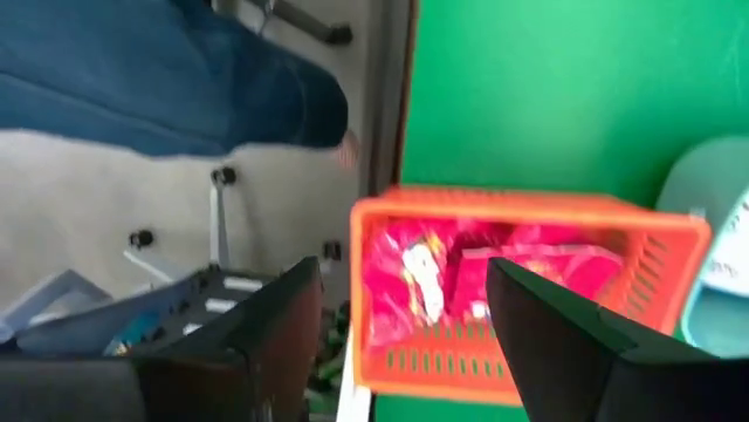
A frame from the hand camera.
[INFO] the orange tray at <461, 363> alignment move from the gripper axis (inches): right 1.5, down 3.9
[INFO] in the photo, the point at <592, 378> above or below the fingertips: below
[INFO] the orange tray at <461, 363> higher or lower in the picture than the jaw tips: lower
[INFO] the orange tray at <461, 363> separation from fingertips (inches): 5.1
